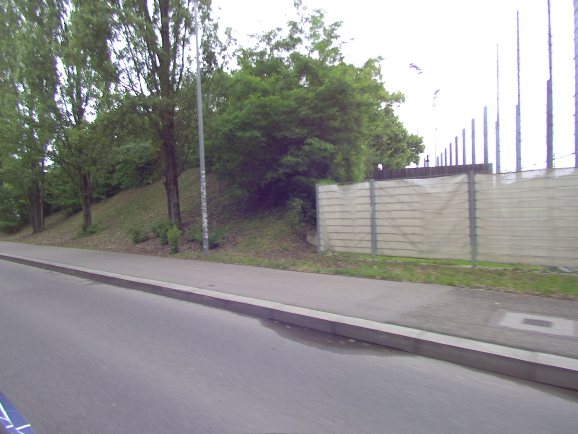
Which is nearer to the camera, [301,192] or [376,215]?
[376,215]

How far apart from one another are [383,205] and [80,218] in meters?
25.9

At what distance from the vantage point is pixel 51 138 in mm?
21043

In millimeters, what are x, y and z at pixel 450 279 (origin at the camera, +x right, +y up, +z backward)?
(2983, -1118, -6742)

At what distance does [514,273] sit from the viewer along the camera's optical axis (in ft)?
24.1

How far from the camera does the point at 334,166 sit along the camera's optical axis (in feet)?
53.2

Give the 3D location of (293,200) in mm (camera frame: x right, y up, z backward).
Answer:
(177, 637, -14431)

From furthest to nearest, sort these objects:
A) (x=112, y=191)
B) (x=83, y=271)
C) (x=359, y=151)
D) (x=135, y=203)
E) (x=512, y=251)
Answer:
(x=112, y=191) > (x=135, y=203) > (x=359, y=151) > (x=83, y=271) > (x=512, y=251)

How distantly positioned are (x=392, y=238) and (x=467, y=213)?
193 cm

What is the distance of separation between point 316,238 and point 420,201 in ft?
15.2

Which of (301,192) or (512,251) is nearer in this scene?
(512,251)

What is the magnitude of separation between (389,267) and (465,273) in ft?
5.29

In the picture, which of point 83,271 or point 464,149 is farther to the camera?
point 464,149

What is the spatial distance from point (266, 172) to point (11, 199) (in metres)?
31.0

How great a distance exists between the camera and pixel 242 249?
1273 cm

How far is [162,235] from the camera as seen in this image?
50.2 feet

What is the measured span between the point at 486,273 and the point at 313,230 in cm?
684

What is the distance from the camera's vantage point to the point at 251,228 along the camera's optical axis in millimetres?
14575

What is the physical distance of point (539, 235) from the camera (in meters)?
7.67

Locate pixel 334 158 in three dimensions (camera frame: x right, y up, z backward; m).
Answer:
(2.20, 2.73, -17.45)

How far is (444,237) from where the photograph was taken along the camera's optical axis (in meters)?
8.91

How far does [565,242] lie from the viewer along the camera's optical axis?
292 inches

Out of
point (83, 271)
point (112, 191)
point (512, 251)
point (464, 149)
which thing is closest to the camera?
point (512, 251)
